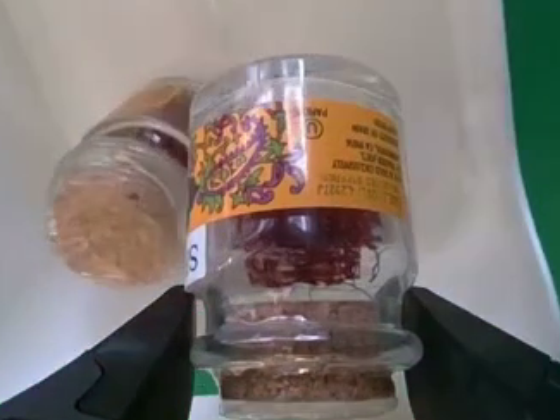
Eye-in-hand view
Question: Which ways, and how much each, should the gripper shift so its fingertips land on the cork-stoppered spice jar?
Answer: left 0.2 cm, then up 2.4 cm, then back 1.5 cm

